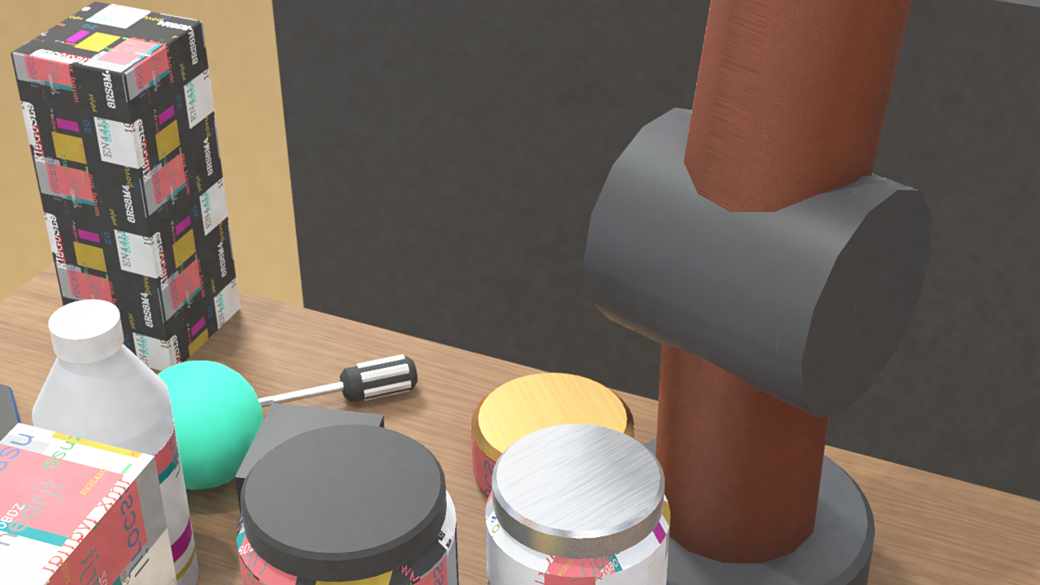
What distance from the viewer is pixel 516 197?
1.19m

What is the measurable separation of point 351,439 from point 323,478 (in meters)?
0.03

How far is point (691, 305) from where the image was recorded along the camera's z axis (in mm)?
636

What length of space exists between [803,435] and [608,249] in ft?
0.40

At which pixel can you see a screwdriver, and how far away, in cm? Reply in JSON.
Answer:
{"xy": [361, 382], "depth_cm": 86.5}

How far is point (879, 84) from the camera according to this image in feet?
1.99

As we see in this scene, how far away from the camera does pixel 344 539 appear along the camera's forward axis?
0.59m

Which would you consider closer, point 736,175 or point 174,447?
point 736,175

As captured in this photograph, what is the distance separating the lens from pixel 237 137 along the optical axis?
305.7 cm

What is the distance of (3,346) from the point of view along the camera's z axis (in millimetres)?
924

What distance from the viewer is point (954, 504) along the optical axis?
0.80 m

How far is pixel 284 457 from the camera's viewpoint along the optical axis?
2.069 ft

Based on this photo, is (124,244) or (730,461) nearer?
(730,461)

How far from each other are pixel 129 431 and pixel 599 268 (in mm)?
217

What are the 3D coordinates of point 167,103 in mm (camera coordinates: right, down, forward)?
(-189, -101, 835)

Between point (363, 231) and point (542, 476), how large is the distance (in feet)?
2.19

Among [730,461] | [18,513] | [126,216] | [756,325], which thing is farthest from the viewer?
[126,216]

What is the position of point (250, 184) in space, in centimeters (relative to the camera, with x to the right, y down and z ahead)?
(-50.2, -20.1, 290.1)
